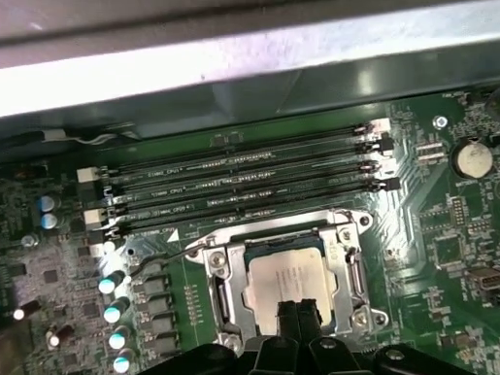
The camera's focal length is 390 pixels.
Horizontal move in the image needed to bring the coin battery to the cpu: left.
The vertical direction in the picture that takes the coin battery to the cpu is down.
